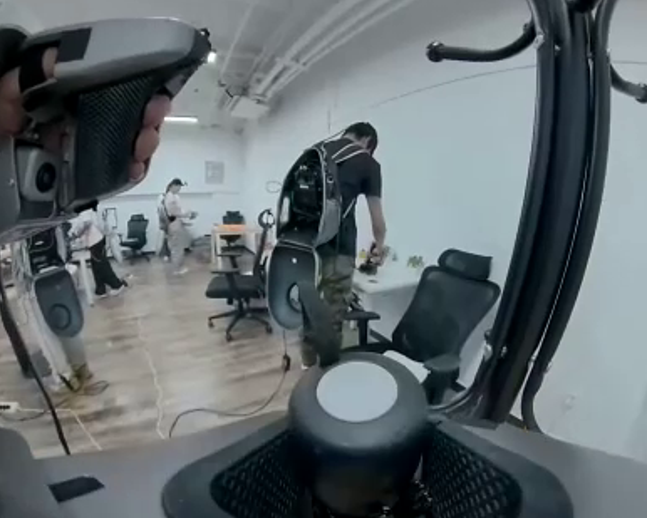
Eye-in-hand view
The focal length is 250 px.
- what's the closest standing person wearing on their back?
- a backpack-style rig
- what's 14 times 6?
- 84
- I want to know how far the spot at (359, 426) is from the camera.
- 0.07m
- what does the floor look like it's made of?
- It looks like wood planks or a wood-effect laminate.
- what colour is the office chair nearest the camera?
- The nearest office chair is black.
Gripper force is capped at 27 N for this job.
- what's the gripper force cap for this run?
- 27 N
